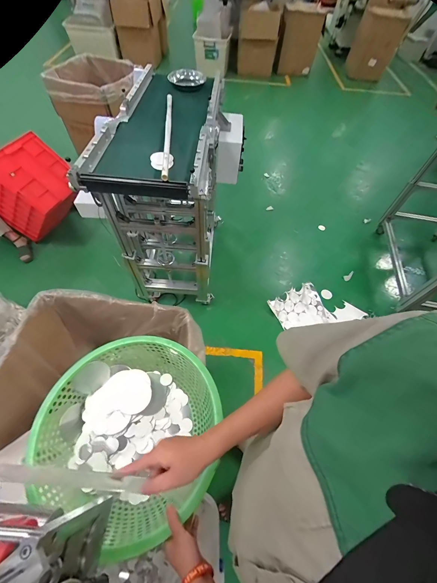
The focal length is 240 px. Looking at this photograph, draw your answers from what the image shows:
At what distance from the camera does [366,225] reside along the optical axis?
2.091 meters

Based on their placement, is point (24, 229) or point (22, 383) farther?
point (24, 229)

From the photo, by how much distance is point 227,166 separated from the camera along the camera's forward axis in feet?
4.323

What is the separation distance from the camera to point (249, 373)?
1.427 metres

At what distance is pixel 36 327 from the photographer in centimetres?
83.3

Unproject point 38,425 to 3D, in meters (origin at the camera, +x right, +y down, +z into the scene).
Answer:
(-0.420, 0.312, 0.563)

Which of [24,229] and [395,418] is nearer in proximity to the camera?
[395,418]

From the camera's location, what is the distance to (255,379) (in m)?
1.413

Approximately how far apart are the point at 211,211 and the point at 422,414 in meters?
1.315

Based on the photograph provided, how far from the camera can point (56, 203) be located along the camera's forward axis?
1.599 metres

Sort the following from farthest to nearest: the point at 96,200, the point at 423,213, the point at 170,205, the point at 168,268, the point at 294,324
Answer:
the point at 423,213, the point at 294,324, the point at 168,268, the point at 170,205, the point at 96,200

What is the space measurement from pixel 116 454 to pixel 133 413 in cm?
9.9

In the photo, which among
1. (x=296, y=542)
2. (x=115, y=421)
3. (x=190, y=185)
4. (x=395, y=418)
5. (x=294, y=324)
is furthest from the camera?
(x=294, y=324)

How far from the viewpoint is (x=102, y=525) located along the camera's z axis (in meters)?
0.407

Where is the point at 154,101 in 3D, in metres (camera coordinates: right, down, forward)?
(-0.307, -0.908, 1.158)

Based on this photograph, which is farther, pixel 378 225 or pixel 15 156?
pixel 378 225

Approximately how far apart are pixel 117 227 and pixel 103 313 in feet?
1.314

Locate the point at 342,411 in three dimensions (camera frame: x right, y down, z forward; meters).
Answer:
(0.111, 0.108, 0.217)

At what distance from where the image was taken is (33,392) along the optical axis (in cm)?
84.0

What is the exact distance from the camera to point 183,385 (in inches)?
28.55

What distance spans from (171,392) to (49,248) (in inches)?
64.16

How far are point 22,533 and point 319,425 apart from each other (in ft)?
1.208

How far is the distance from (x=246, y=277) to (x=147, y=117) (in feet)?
3.918
